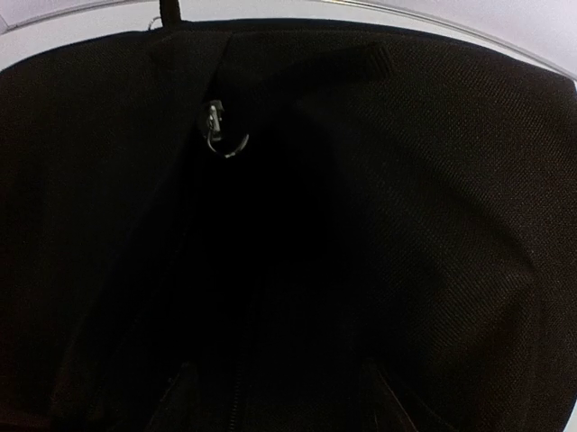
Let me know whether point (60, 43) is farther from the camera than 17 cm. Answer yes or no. Yes
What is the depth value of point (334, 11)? About 30.6 cm
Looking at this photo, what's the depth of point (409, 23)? About 30.7 cm
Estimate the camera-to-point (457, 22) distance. About 32.8 cm
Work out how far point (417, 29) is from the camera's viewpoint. About 30.6 cm
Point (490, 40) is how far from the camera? About 32.6 cm
